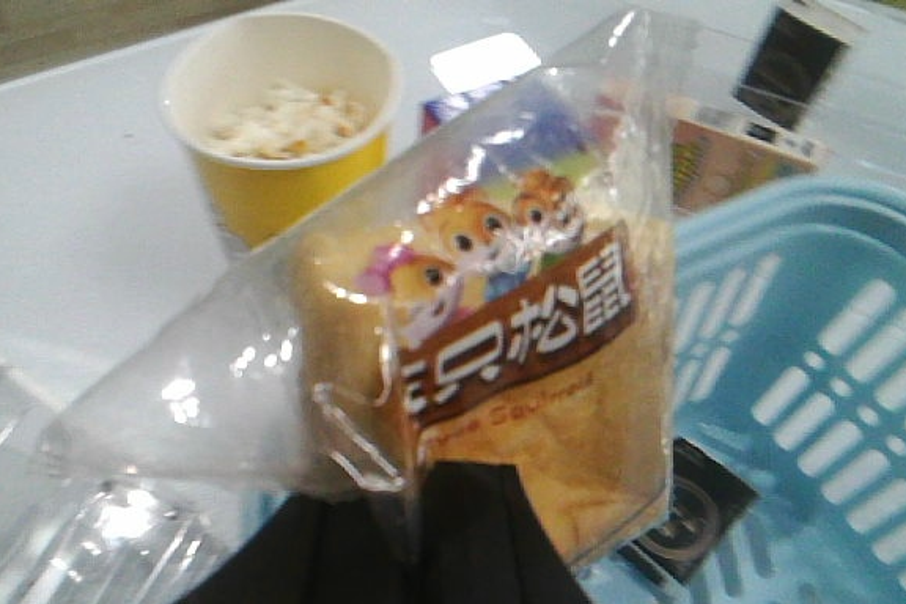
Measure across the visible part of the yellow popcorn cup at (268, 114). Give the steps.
Actual span ≈ 11.8 cm
Edge pixels: (195, 164), (376, 42)
Span in pixels = sqrt((376 - 195)^2 + (164 - 42)^2) = 218 px
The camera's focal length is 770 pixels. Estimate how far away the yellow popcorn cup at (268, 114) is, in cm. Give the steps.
Distance = focal length * actual span / span in pixels = 770 * 11.8 / 218 = 41.7 cm
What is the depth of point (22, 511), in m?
0.46
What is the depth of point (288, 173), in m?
0.37
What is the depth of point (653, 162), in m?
0.13
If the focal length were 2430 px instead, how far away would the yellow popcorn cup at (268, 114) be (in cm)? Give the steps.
Distance = focal length * actual span / span in pixels = 2430 * 11.8 / 218 = 131.5 cm
